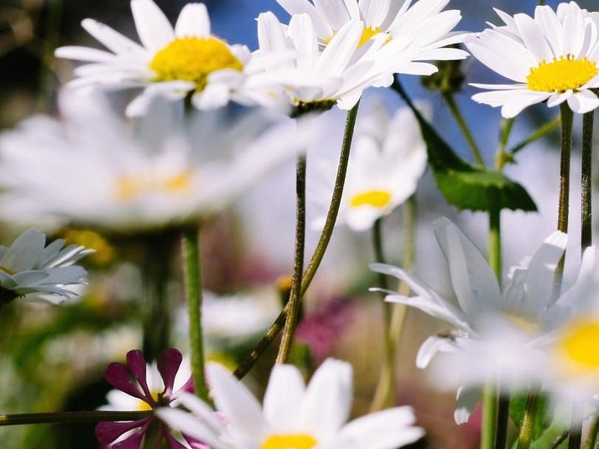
The yellow disc floret located at (194, 59): how long in millimetres?
13
What is the depth value of the daisy flower head located at (289, 425) in millimetres?
232
